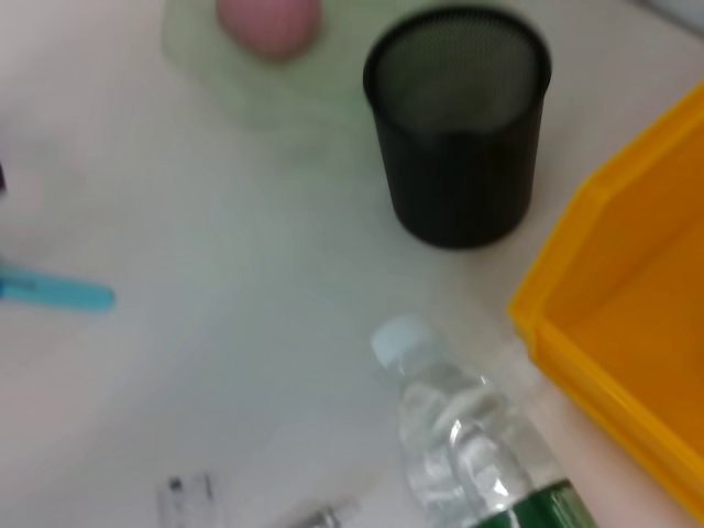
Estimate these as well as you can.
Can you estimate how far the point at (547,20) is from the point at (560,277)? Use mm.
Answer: 238 mm
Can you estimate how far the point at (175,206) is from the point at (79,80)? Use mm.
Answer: 145 mm
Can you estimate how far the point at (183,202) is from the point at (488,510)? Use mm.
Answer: 258 mm
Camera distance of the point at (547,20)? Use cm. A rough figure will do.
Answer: 44 cm
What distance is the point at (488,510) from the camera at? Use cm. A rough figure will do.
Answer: 26 cm
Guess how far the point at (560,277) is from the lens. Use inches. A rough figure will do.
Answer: 11 in
